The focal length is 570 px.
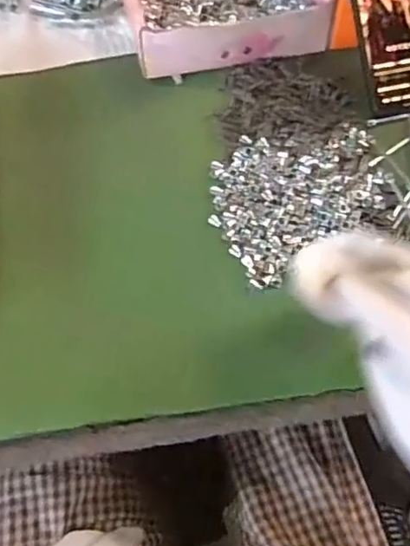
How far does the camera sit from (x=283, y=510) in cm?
45.4

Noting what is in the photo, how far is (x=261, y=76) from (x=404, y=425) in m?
0.334

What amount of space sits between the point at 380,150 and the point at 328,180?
0.057 meters

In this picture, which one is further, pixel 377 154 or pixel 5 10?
pixel 5 10

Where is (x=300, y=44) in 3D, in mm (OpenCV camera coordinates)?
(88, -210, 505)

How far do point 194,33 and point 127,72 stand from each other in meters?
0.077

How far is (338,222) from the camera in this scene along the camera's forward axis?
1.393 ft

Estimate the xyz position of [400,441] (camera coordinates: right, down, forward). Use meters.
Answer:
(0.099, 0.085, 0.285)

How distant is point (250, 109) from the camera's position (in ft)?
1.578

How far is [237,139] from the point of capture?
47.3 centimetres

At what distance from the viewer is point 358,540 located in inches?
16.72

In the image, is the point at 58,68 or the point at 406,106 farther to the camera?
the point at 58,68

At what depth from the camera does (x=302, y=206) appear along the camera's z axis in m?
0.434

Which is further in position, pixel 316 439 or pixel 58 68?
pixel 58 68

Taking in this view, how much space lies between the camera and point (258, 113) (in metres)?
0.478

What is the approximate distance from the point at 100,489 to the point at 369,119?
0.381m

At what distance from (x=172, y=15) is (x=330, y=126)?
19.3 centimetres

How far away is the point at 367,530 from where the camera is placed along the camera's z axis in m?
0.431

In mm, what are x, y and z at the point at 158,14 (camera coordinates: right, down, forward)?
(-44, -244, 529)

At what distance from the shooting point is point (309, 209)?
0.432 meters

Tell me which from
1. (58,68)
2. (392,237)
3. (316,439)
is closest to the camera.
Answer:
(392,237)

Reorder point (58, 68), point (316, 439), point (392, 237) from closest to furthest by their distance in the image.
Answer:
point (392, 237), point (316, 439), point (58, 68)

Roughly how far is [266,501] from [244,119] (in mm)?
312
